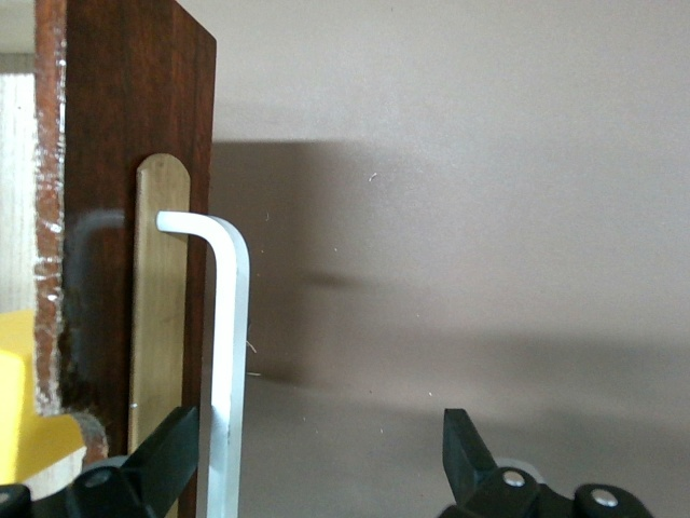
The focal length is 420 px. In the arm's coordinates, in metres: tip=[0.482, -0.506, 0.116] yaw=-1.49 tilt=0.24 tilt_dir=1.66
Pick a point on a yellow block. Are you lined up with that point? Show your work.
Yellow block: at (35, 441)
Where the gripper would land: (377, 337)
Gap right in the picture ≈ -0.098 m
Gap up in the picture ≈ 0.000 m
Picture right, in the arm's axes = (cos(yaw), sin(yaw)) = (cos(-1.49), sin(-1.49)) = (0.081, -0.997)
Picture up, in the arm's axes = (-sin(yaw), cos(yaw)) = (0.997, 0.081)
Move = gap right · picture right + gap up · picture up = -0.098 · (0.081, -0.997) + 0.000 · (0.997, 0.081) = (-0.008, 0.098) m
Goal = tip + move = (0.482, -0.506) + (-0.008, 0.098) = (0.474, -0.408) m
Length of the move = √((-0.008)² + 0.098²) = 0.098 m
Lined up (within 0.02 m)? 0.098 ≥ 0.02, so no
